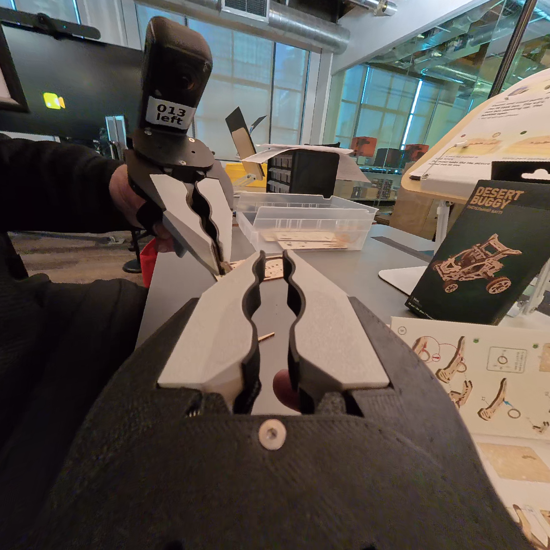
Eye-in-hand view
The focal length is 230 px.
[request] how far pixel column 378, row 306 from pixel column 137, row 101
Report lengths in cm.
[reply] 379.9
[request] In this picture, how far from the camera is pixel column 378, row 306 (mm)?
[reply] 345
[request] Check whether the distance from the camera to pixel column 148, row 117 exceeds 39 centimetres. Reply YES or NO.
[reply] NO.
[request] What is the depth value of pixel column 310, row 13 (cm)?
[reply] 386.7
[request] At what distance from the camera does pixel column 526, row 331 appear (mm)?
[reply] 173
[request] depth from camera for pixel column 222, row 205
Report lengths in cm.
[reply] 21.3
